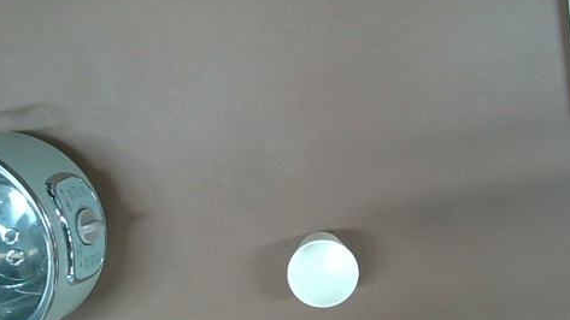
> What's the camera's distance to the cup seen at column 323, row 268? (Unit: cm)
50.5 cm
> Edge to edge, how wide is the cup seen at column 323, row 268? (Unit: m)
0.076 m
